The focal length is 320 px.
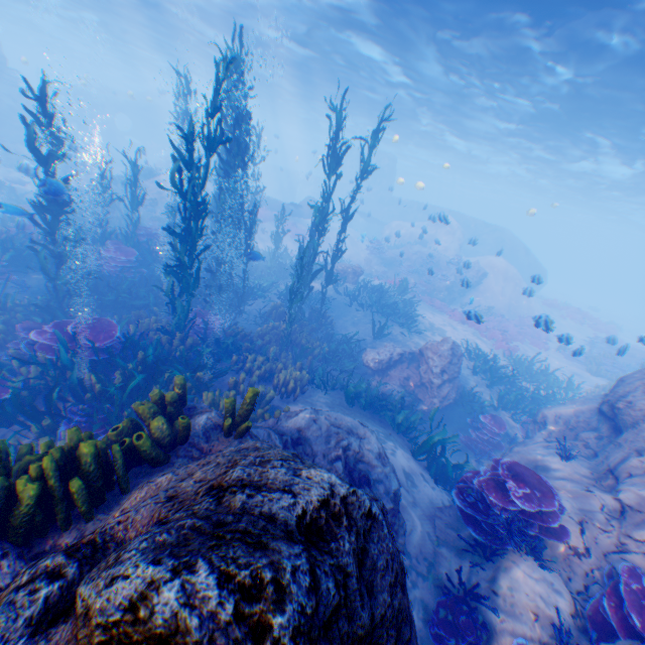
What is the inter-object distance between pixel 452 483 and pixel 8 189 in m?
26.6

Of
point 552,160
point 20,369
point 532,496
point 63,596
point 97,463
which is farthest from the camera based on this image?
point 552,160

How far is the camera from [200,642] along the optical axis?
0.75 meters

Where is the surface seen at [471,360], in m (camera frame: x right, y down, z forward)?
(6.93, 1.76, 15.03)

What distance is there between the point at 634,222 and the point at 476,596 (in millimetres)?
65071

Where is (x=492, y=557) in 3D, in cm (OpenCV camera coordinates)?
(273, 378, 518)

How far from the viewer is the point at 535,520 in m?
5.20

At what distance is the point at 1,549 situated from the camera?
7.97 feet

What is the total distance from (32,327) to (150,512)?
8806 mm

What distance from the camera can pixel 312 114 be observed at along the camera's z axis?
39.9m

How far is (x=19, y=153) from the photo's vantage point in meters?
23.1

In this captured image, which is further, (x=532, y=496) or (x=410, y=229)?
(x=410, y=229)

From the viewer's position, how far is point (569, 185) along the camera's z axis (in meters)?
36.5

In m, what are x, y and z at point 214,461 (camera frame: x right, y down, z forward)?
(-0.73, 0.93, 2.17)

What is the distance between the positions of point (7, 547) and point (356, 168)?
155 ft

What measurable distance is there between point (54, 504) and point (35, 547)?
33cm

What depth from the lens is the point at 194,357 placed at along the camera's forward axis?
8.73 metres

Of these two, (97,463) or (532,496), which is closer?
(97,463)

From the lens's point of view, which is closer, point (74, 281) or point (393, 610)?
point (393, 610)

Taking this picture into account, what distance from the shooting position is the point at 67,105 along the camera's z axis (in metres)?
34.4

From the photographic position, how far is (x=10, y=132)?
26.0m

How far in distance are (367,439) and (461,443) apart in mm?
5859

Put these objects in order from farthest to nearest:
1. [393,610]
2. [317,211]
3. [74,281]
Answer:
[317,211], [74,281], [393,610]
